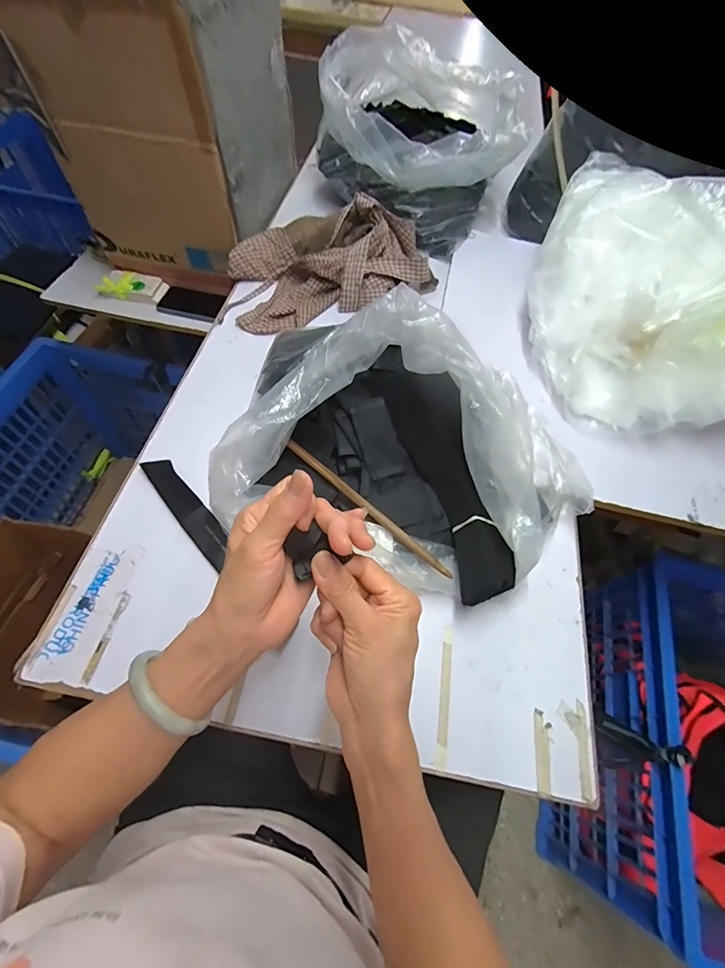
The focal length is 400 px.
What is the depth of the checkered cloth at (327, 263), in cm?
73.6
